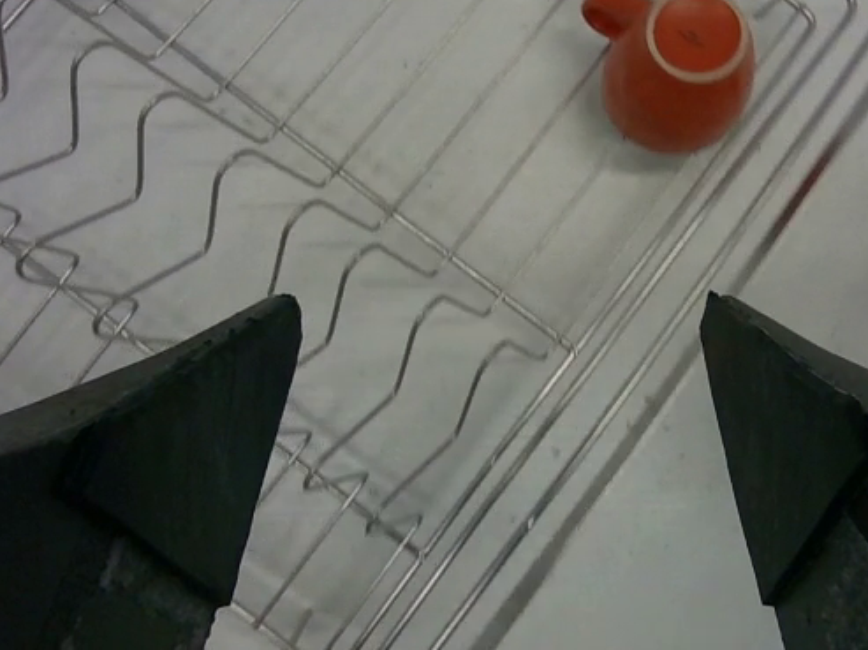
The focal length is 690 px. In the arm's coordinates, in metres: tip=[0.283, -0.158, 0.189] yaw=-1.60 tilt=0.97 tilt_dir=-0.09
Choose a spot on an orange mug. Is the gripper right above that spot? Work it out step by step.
Orange mug: pixel (676, 71)
Spot straight below the gripper: (478, 332)
Offset right in the image ≈ 0.070 m
Offset up in the image ≈ 0.097 m
Image right, in the arm's axes = (cos(yaw), sin(yaw)) = (cos(-1.60), sin(-1.60)) = (-0.029, -1.000)
Image up, in the arm's axes = (-sin(yaw), cos(yaw)) = (1.000, -0.029)
Move = offset right × image right + offset up × image up = 0.070 × (-0.029, -1.000) + 0.097 × (1.000, -0.029) = (0.095, -0.073) m
New position = tip + move = (0.283, -0.158) + (0.095, -0.073) = (0.378, -0.231) m
Length of the move = √(0.095² + (-0.073)²) = 0.120 m
Lined up (within 0.02 m)? 0.120 ≥ 0.02, so no
